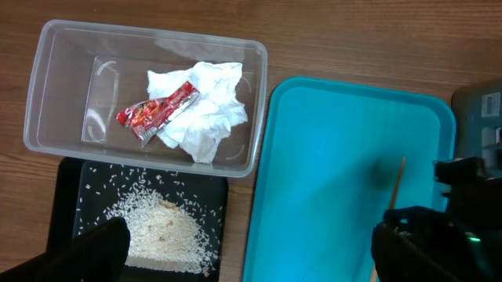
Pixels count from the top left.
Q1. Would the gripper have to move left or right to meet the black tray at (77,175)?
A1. Left

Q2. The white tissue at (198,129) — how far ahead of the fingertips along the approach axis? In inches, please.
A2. 12.1 inches

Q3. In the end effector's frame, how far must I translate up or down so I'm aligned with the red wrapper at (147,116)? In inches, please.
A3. Down by 2.7 inches

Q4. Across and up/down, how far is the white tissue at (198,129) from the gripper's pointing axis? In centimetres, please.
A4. Left by 8.7 centimetres, down by 9.1 centimetres

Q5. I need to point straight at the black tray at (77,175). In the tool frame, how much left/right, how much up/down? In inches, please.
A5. Left by 11.7 inches, down by 6.6 inches

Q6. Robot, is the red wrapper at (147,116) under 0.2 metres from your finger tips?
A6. Nope

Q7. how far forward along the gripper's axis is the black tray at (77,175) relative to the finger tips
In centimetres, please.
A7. 28.8 centimetres

